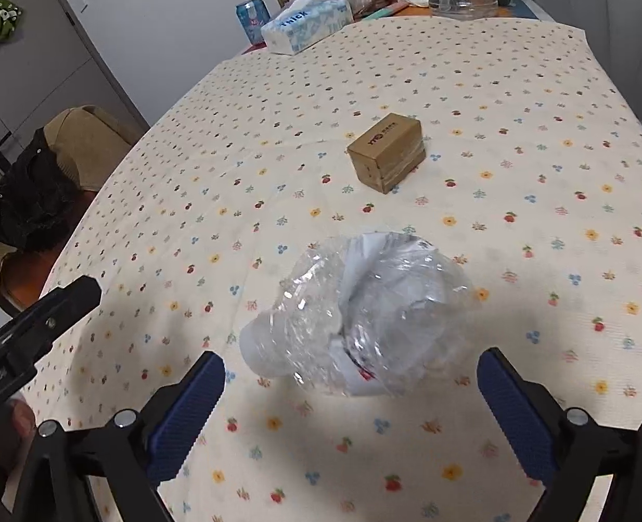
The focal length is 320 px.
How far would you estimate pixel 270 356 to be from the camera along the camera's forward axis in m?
0.14

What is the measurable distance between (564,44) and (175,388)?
0.53 meters

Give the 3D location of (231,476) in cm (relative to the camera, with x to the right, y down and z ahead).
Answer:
(-5.0, 11.4, 13.7)

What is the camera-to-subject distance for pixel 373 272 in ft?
0.45

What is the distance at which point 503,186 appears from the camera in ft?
0.58

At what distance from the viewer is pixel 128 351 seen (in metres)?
0.21

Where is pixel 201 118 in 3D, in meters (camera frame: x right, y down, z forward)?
(-0.180, -0.206, 0.414)

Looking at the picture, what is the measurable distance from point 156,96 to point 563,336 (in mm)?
1841

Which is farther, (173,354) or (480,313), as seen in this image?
(173,354)

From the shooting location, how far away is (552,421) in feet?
0.19

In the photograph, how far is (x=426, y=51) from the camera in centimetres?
31.5

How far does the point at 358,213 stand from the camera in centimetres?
20.5

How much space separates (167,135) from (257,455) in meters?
0.47

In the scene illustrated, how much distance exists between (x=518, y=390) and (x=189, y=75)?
1582 millimetres

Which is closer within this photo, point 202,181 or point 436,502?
point 436,502

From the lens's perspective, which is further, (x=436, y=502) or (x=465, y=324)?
(x=465, y=324)

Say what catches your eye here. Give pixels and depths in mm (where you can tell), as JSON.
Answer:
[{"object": "tissue pack", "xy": [306, 28], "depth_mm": 420}, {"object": "blue drink can", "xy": [252, 15], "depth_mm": 531}, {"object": "crumpled clear plastic bottle", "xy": [366, 315]}, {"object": "small brown cardboard box", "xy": [387, 158], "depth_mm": 187}, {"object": "flower-print tablecloth", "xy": [532, 195], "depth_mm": 164}, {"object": "grey chair", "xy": [636, 18]}]

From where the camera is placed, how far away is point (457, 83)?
0.26m
